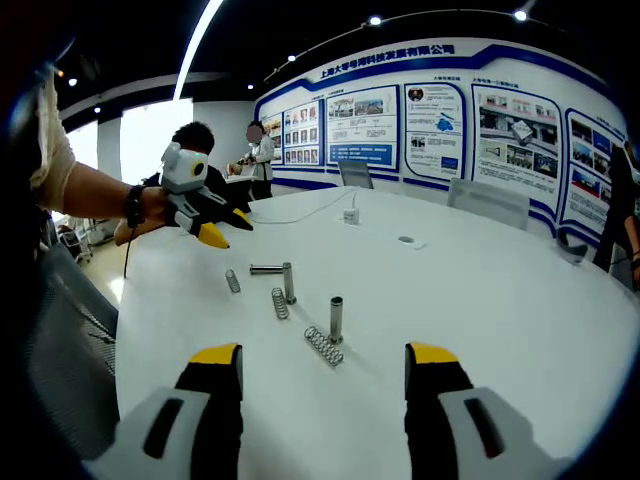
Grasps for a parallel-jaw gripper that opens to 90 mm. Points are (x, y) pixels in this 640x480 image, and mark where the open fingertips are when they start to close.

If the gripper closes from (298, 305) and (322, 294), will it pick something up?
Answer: No

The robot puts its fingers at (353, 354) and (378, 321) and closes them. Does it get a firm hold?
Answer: No

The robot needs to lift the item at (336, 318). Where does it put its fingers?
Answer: [[322, 330], [348, 316]]

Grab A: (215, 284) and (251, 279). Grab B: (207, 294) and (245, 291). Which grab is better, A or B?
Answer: A

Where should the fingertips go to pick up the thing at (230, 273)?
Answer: [[222, 288], [243, 280]]

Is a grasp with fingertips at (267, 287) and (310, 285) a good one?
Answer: Yes

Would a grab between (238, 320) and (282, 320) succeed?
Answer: No

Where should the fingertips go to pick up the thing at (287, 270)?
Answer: [[270, 283], [306, 289]]

